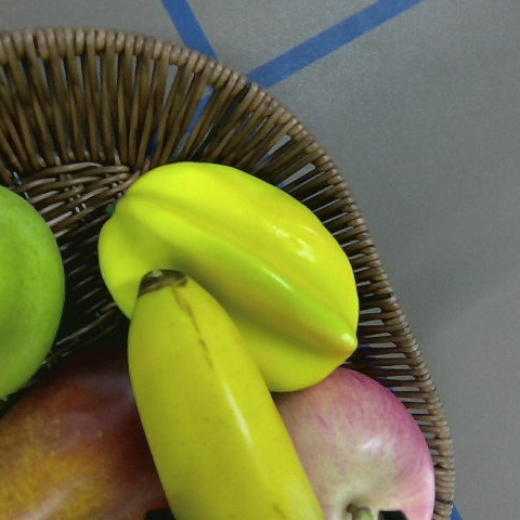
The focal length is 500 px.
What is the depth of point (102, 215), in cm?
20.4
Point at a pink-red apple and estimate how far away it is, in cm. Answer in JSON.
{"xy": [362, 446], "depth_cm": 17.3}
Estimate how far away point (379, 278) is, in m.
0.206
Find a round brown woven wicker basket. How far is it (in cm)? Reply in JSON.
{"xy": [55, 114], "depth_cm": 18.4}
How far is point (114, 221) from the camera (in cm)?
16.9
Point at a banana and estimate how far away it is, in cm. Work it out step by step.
Position in the image: (226, 463)
Edges: (146, 435), (263, 383)
Size in pixels = √((263 − 146)² + (435 − 383)²) = 128 px
Real size ≈ 3.5 cm
Distance from the camera = focal length × real size ÷ size in pixels = 500 × 3.5 ÷ 128 = 13.7 cm
